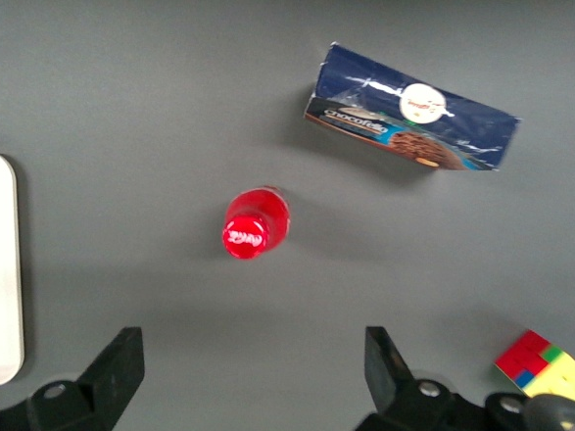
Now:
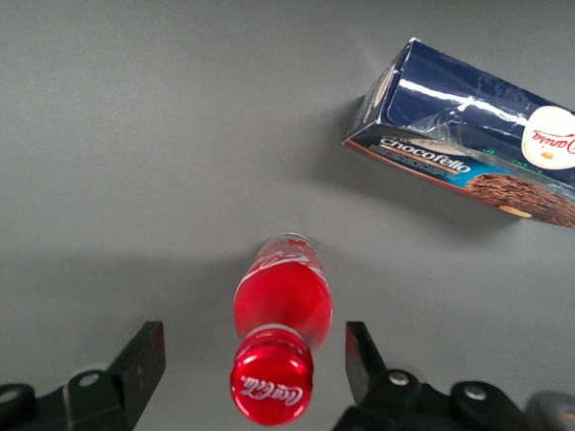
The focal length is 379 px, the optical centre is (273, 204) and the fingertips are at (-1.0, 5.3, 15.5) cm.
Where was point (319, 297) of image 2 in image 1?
[283, 216]
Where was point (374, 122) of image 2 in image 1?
[312, 97]
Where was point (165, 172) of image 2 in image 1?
[172, 142]
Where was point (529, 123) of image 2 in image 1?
[404, 94]
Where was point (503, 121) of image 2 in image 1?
[388, 94]
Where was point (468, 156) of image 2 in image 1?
[378, 119]
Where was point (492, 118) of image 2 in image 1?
[382, 91]
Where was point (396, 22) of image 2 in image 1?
[341, 25]
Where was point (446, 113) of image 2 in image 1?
[354, 89]
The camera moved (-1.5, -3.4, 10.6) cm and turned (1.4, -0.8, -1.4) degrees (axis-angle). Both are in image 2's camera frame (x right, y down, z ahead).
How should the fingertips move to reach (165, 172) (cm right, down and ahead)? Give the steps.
Same point in image 1: (172, 142)
Lens distortion: small
With the camera's turn undone = (172, 142) rotated by (-1.4, 0.8, 1.4) degrees = (179, 149)
Parallax in y = 149 - 172 = -23 px
Pixels from centre = 149 - 204 = -55 px
Depth = (focal length * move down - pixels from centre * move ahead) / parallax = (379 * (-3.4) - (-55) * 10.6) / (-23) = (-1288.6 - (-583)) / (-23) = -705.6 / (-23) = 30.7 cm
Right of the camera: about -8.9 cm
Down from the camera: about -2.5 cm
From the fingertips = (right, down, depth) - fingertips = (-8.9, -2.5, 30.7) - (-1.0, 5.3, 15.5) = (-7.9, -7.8, 15.2) cm
Between the fingers? no
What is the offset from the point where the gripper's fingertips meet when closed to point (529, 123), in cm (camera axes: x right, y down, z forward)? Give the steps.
Same point in image 1: (404, 94)
Lens distortion: small
With the camera's turn undone = (404, 94) rotated by (-1.4, 0.8, 1.4) degrees = (412, 107)
Parallax in x = 412 - 529 = -117 px
Pixels from centre = 412 - 273 = 139 px
Depth = (focal length * move right - pixels from centre * move ahead) / parallax = (379 * (-1.5) - 139 * 10.6) / (-117) = (-568.5 - 1473.4) / (-117) = -2041.9 / (-117) = 17.5 cm
Right of the camera = (x - centre x) * depth / focal length = (529 - 273) * 17.5 / 379 = 11.8 cm
Down from the camera = (y - centre y) * depth / focal length = (123 - 204) * 17.5 / 379 = -3.7 cm
From the fingertips = (right, down, depth) - fingertips = (11.8, -3.7, 17.5) - (-1.0, 5.3, 15.5) = (12.8, -9.0, 2.0) cm
Between the fingers? no
